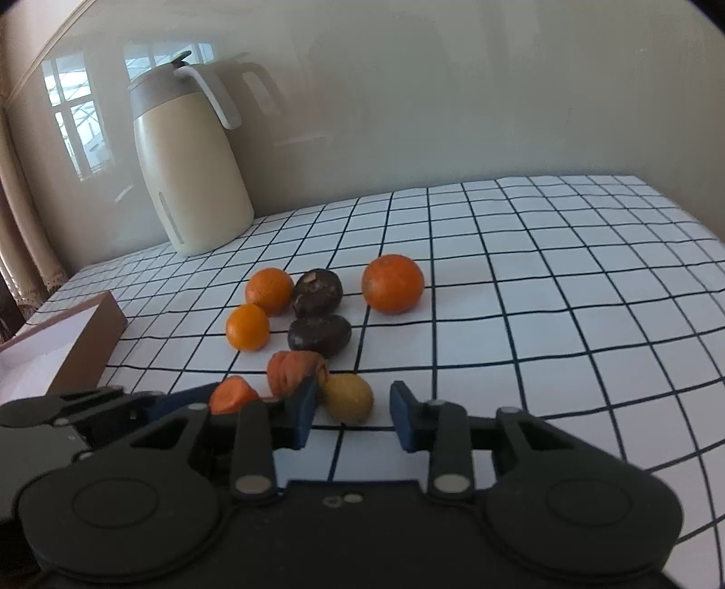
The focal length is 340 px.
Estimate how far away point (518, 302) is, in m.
0.21
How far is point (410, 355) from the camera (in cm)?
20.0
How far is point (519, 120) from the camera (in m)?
0.36
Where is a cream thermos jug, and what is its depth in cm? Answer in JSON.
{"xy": [180, 103], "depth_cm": 32.7}
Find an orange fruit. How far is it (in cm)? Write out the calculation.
Position in the image: (393, 283)
Endpoints: (361, 284), (424, 284)
Size in pixels = 424 - 361 = 63 px
Actual size ≈ 4.2 cm
Distance = focal length * actual size / size in pixels = 340 * 4.2 / 63 = 22.7 cm
